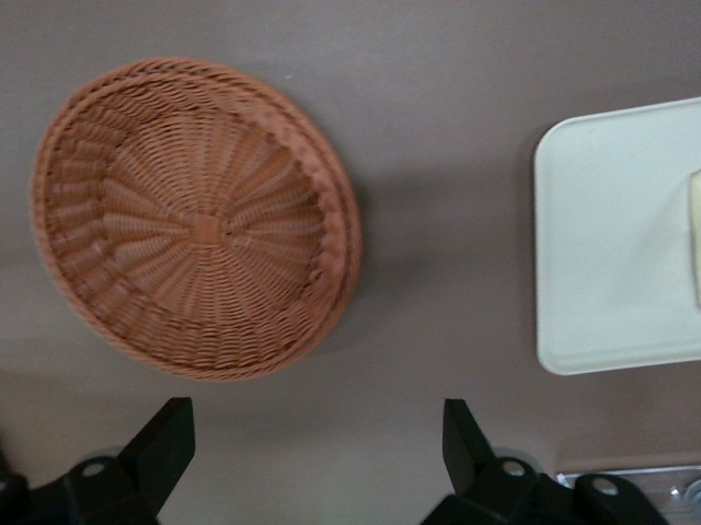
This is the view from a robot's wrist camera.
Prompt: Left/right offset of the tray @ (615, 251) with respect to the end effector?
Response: About 0.271 meters to the right, I think.

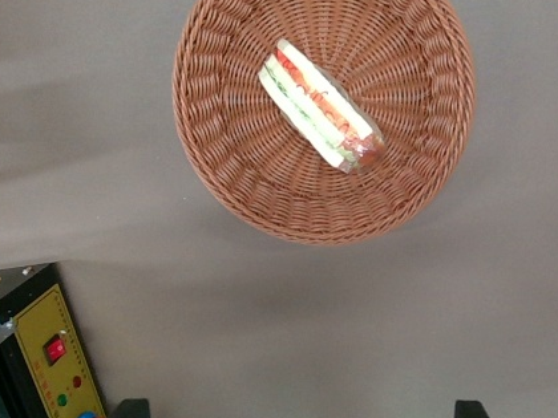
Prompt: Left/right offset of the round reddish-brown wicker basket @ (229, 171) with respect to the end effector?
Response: About 0.107 meters to the left, I think.

